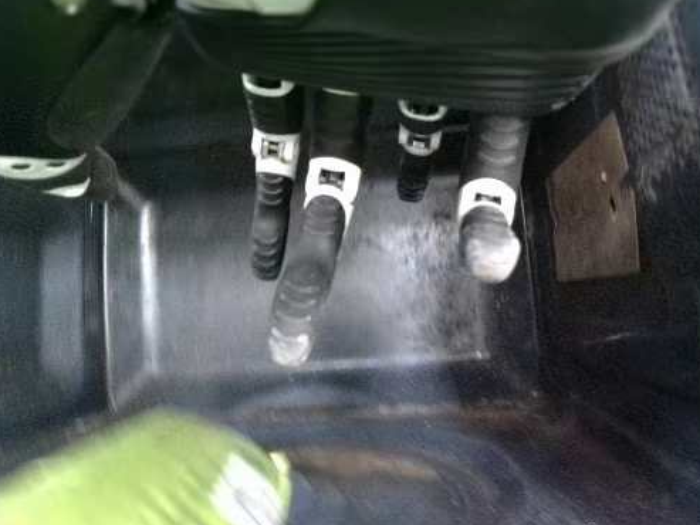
Given pixel 645,118 and pixel 142,280, return the one farther from the camera.
=> Pixel 142,280
Measure how much further back pixel 547,363 is relative to pixel 649,358.
=> 6.2 inches
Give me the direct distance from pixel 643,251 to pixel 446,369.
=> 9.0 inches
Does pixel 643,251 appear deeper in the image than pixel 401,278? Write 1 for yes and 0 for no.
=> 0
Can you measure pixel 401,278 to pixel 142,280?
=> 7.9 inches
distance from camera to pixel 446,369?
=> 14.3 inches
Now find how far pixel 645,118 is from pixel 649,358.
=> 3.1 inches
